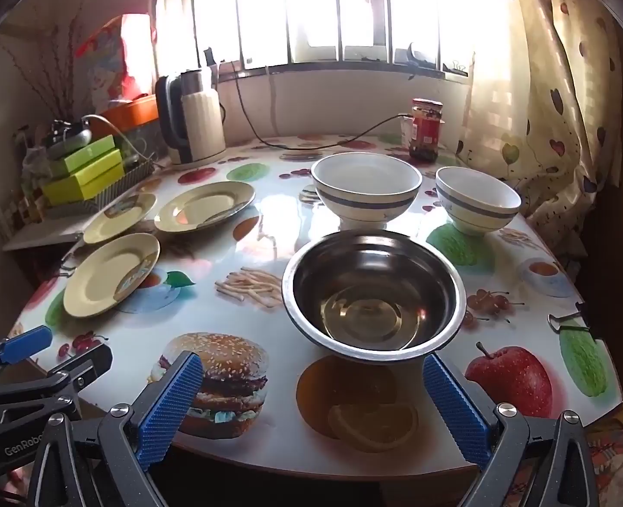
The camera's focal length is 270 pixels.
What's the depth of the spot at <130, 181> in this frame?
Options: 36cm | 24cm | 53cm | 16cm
53cm
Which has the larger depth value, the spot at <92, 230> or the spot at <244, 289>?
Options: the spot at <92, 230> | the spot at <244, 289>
the spot at <92, 230>
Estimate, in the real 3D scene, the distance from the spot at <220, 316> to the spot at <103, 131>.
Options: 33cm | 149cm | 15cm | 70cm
70cm
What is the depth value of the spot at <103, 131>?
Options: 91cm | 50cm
50cm
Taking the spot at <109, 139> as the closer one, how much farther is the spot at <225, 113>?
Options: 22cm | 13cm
22cm
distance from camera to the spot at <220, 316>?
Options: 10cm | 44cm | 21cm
21cm
